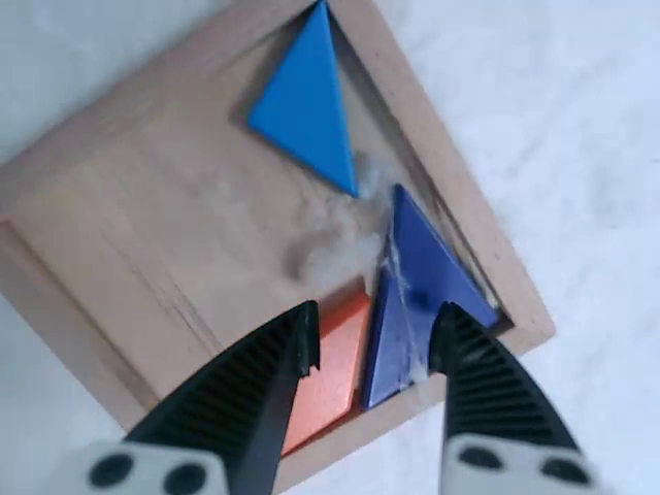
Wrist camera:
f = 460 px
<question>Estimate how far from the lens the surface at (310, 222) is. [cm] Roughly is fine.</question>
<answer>13 centimeters</answer>
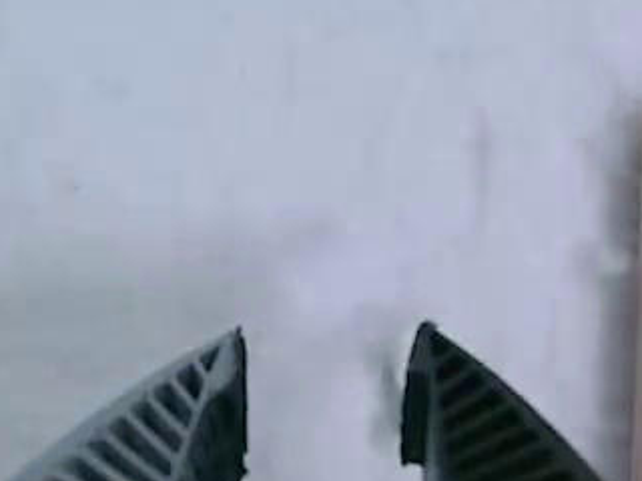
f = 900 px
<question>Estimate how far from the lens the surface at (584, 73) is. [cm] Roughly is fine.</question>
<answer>16 centimeters</answer>
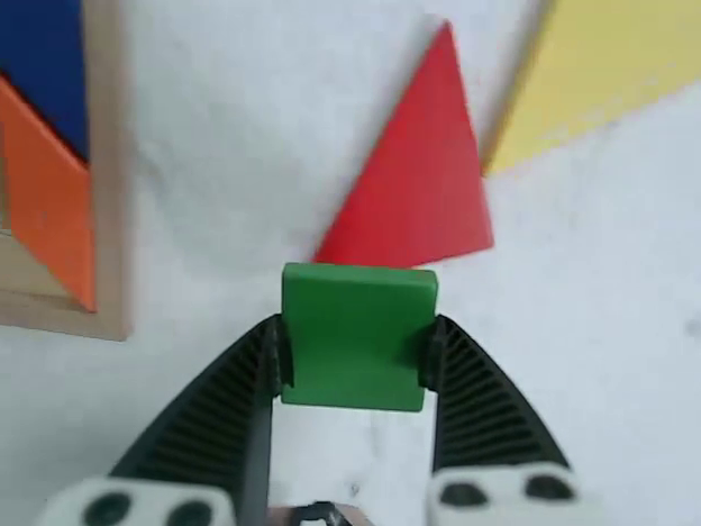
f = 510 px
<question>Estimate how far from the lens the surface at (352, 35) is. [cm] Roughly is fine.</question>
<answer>15 centimeters</answer>
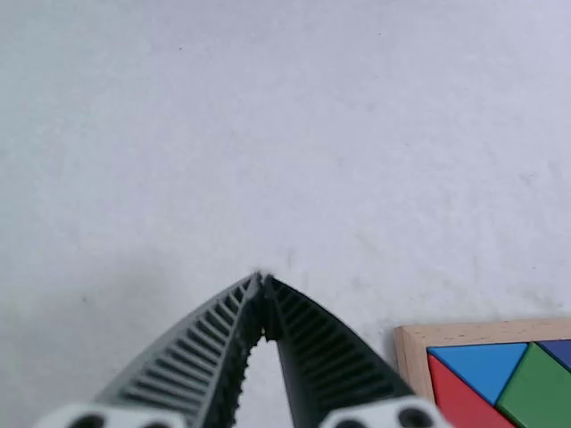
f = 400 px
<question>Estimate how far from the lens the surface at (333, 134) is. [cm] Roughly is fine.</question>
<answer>22 centimeters</answer>
